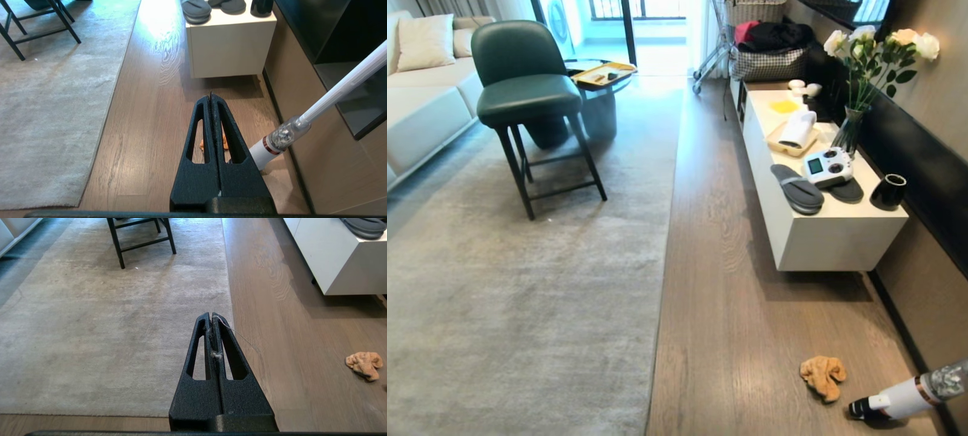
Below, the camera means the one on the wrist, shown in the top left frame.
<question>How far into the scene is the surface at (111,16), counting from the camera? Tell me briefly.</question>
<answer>67.2 in or so.</answer>
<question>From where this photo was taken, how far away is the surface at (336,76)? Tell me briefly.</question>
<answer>Close to 24.4 in.</answer>
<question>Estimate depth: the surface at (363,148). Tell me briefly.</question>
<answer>About 19.3 in from the camera.</answer>
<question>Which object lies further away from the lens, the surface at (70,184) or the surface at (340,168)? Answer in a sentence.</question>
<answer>The more distant is the surface at (70,184).</answer>
